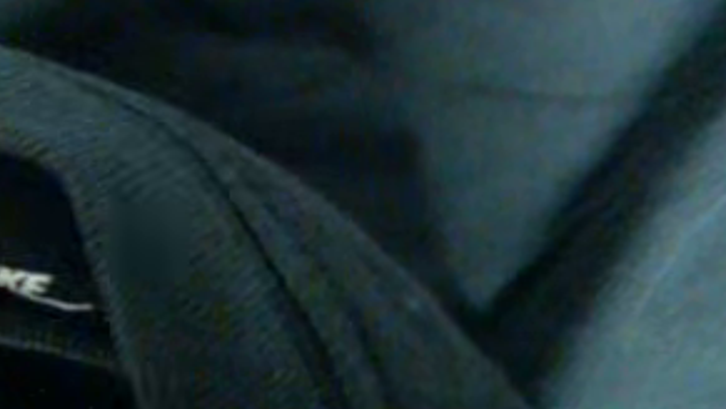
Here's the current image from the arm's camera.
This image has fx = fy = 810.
Question: Depth to the spot at (x=537, y=158), please. Reply in plain English.
Answer: 5.1 inches or so.

Question: Depth reading at the small white logo tag @ (x=21, y=283)? Reply in plain English.
Answer: About 4.1 inches from the camera.

Question: Give me the range from the camera to the spot at (x=140, y=83). Reply in plain English.
Answer: 4.4 inches, roughly.

Question: I'd like to know the distance between the small white logo tag @ (x=21, y=283) and the spot at (x=230, y=58). Reply in plain English.
Answer: Straight line: 1.6 inches.

Question: Estimate depth: the spot at (x=230, y=58). Reply in plain English.
Answer: Roughly 4.5 inches.

Question: What's the depth to the spot at (x=654, y=382)? Reply in plain English.
Answer: Somewhere near 5.2 inches.

Question: What's the distance to the spot at (x=48, y=380) from the camera position? Reply in plain English.
Answer: That's 4.2 inches.

